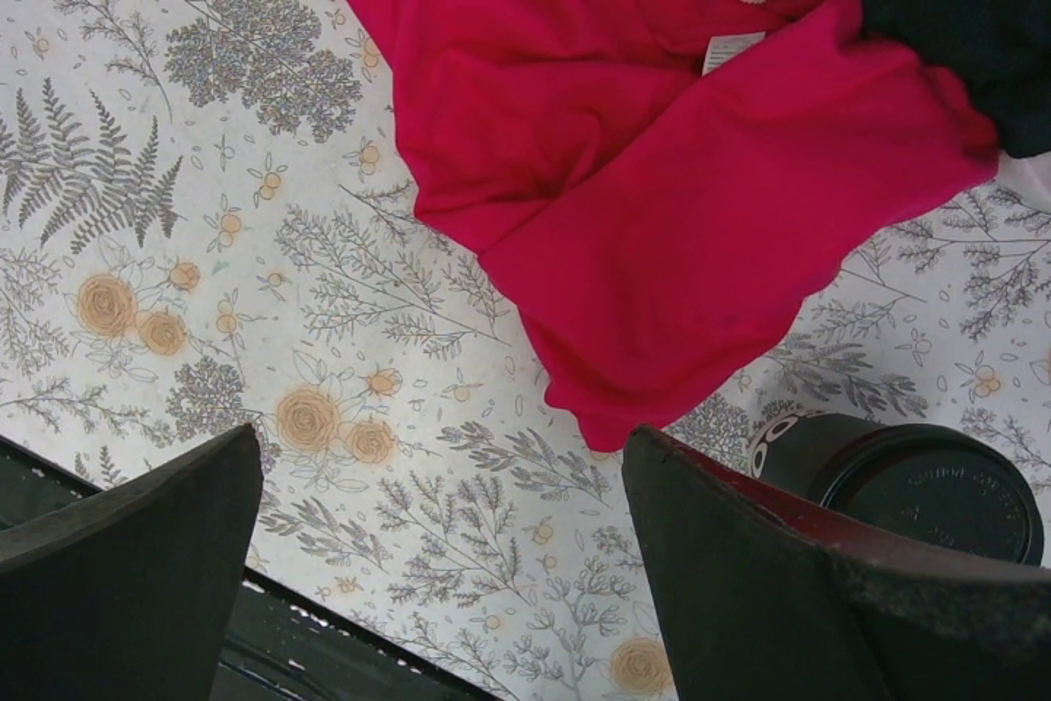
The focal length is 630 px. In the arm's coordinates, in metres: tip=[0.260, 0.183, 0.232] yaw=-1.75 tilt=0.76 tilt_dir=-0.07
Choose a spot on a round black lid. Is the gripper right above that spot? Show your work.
Round black lid: at (946, 497)
Going straight down, the gripper lands at: (487, 341)
Gap right in the picture ≈ 0.188 m
Gap up in the picture ≈ -0.051 m
Picture right, in the arm's axes = (cos(yaw), sin(yaw)) = (cos(-1.75), sin(-1.75)) = (-0.178, -0.984)
Picture up, in the arm's axes = (-sin(yaw), cos(yaw)) = (0.984, -0.178)
Move = gap right * picture right + gap up * picture up = 0.188 * (-0.178, -0.984) + (-0.051) * (0.984, -0.178) = (-0.084, -0.176) m
New position = tip + move = (0.260, 0.183) + (-0.084, -0.176) = (0.176, 0.007) m
Distance to move = sqrt((-0.084)^2 + (-0.176)^2) = 0.195 m
Lined up (within 0.02 m)? 0.195 >= 0.02, so no
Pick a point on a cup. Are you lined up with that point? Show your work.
Cup: at (913, 478)
Going straight down, the gripper lands at: (487, 341)
Gap right in the picture ≈ 0.175 m
Gap up in the picture ≈ -0.044 m
Picture right, in the arm's axes = (cos(yaw), sin(yaw)) = (cos(-1.75), sin(-1.75)) = (-0.178, -0.984)
Picture up, in the arm's axes = (-sin(yaw), cos(yaw)) = (0.984, -0.178)
Move = gap right * picture right + gap up * picture up = 0.175 * (-0.178, -0.984) + (-0.044) * (0.984, -0.178) = (-0.074, -0.164) m
New position = tip + move = (0.260, 0.183) + (-0.074, -0.164) = (0.186, 0.019) m
Distance to move = sqrt((-0.074)^2 + (-0.164)^2) = 0.180 m
Lined up (within 0.02 m)? 0.180 >= 0.02, so no
